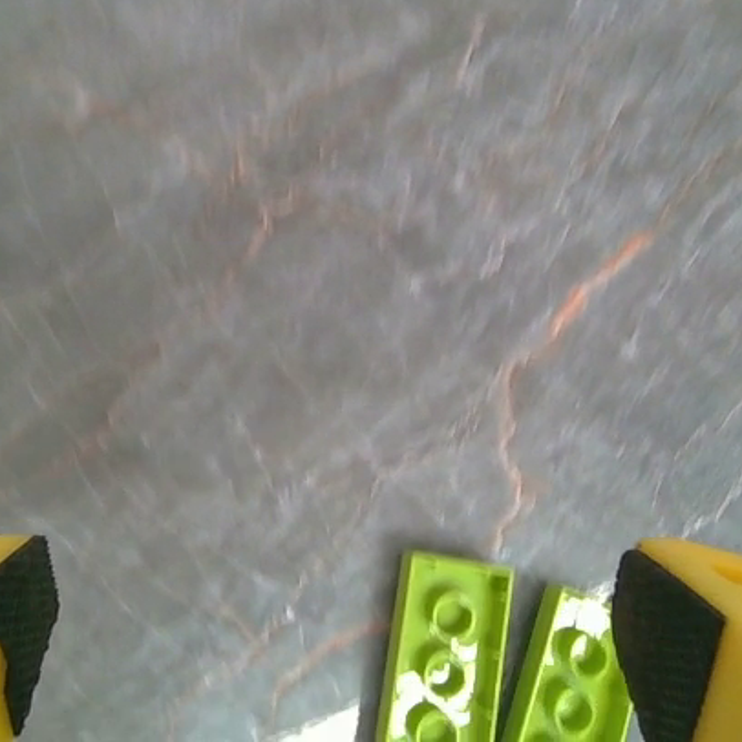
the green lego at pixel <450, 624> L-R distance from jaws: Right 3.4 cm.
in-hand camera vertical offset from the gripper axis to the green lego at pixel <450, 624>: Down 10.2 cm.
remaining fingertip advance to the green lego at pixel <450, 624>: 7.8 cm.
